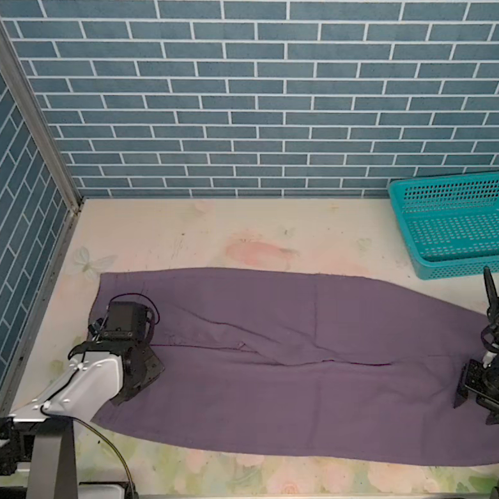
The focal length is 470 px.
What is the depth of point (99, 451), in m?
0.837
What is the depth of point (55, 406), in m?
0.493
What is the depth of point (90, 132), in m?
1.114
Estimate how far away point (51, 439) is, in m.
0.438
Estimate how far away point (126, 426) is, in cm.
85.5
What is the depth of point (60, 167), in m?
1.158
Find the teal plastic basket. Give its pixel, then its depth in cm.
(448, 225), 119.0 cm
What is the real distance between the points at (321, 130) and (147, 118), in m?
0.402
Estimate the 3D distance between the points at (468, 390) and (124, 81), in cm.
90.8
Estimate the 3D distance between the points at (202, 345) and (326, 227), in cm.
42.7
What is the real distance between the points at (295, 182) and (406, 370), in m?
0.558
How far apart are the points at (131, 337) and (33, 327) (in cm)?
45.4
